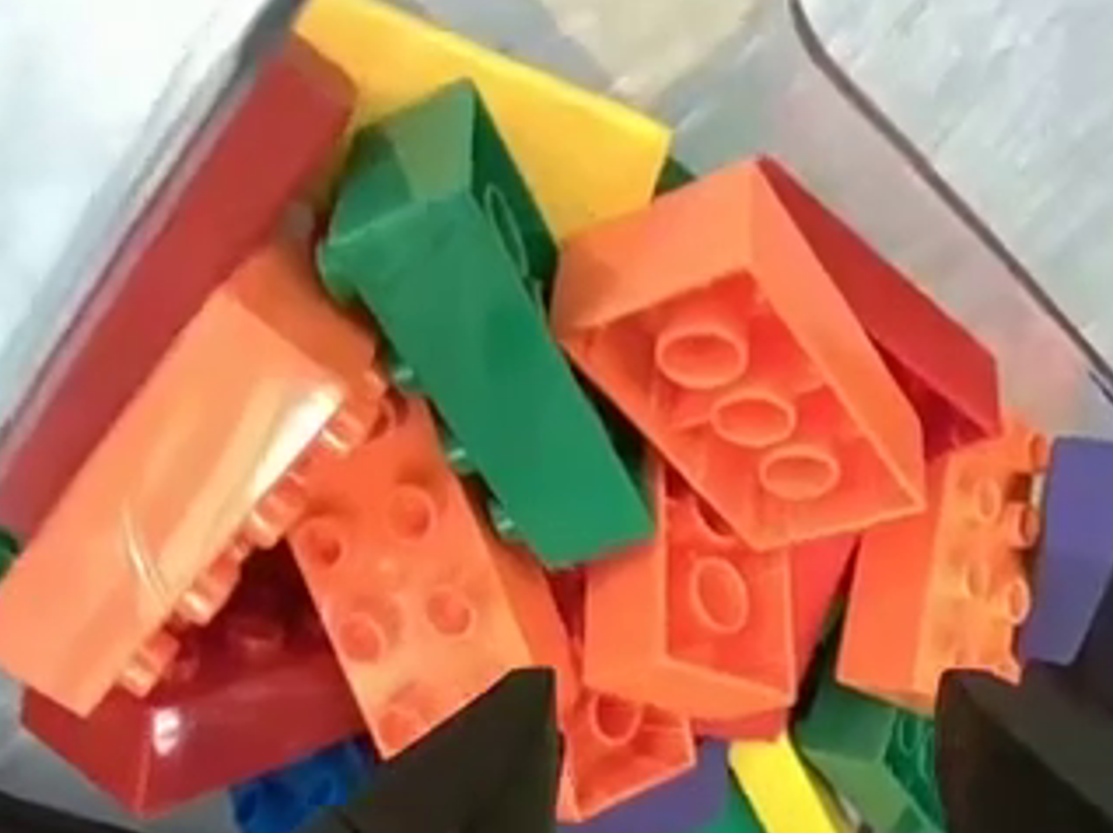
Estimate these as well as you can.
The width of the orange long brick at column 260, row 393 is 1 inch.
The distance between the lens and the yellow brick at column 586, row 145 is 7 inches.
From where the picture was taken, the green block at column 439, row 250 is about 6 inches away.
